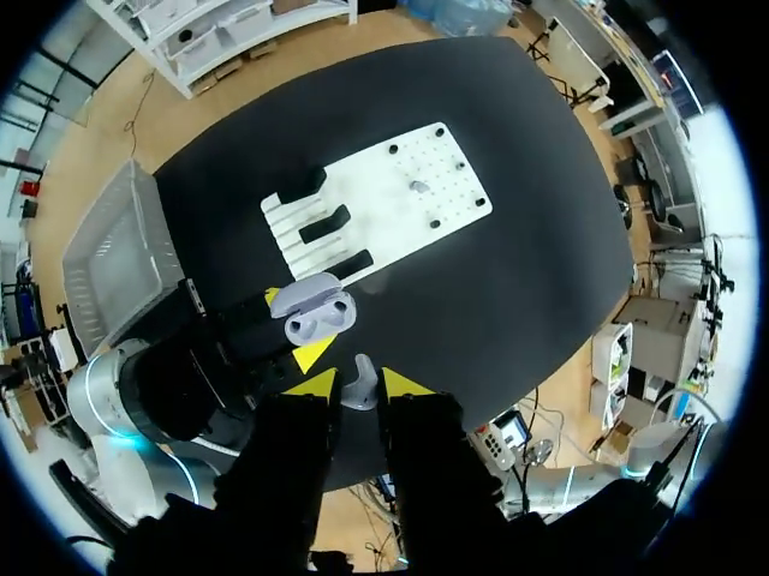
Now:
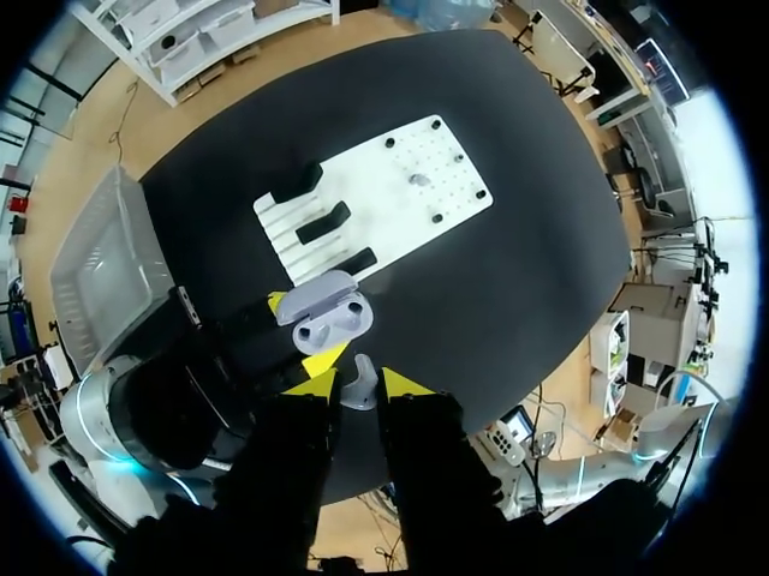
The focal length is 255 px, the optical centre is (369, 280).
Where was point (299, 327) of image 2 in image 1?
[291, 320]
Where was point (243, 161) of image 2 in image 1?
[253, 161]
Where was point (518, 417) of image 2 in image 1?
[514, 422]
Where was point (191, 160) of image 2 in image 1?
[204, 157]
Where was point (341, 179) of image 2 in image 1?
[344, 183]
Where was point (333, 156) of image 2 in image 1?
[337, 160]
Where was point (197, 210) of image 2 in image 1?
[208, 206]
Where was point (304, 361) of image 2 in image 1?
[294, 351]
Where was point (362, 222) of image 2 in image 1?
[361, 225]
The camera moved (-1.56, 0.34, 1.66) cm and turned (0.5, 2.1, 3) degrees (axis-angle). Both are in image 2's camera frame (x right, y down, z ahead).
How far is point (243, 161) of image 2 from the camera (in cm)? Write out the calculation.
Same point in image 1: (253, 161)
Lens distortion: too large to triangulate
Depth ≈ 29.8 cm
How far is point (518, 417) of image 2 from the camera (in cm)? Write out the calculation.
Same point in image 1: (514, 422)
Lens distortion: too large to triangulate
Depth ≈ 78.5 cm
